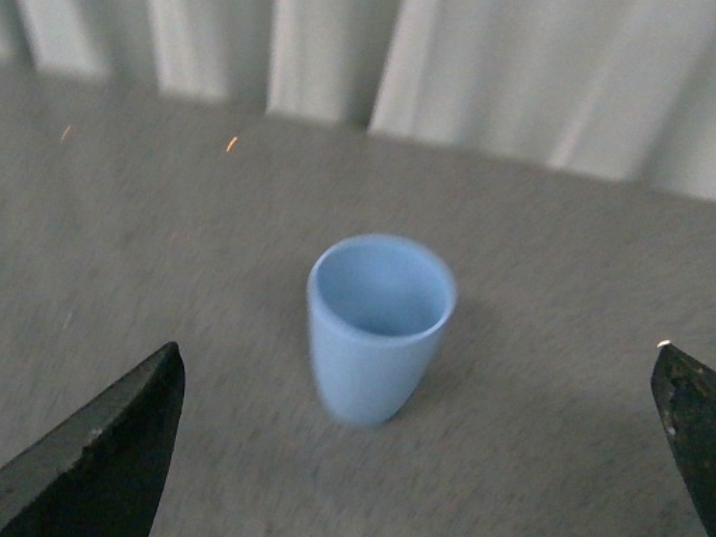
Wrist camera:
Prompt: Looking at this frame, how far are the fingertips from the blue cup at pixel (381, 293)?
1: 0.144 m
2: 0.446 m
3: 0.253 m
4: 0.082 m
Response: 3: 0.253 m

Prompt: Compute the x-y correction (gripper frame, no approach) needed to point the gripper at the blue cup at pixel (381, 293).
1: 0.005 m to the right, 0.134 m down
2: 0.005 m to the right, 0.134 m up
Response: 1: 0.005 m to the right, 0.134 m down

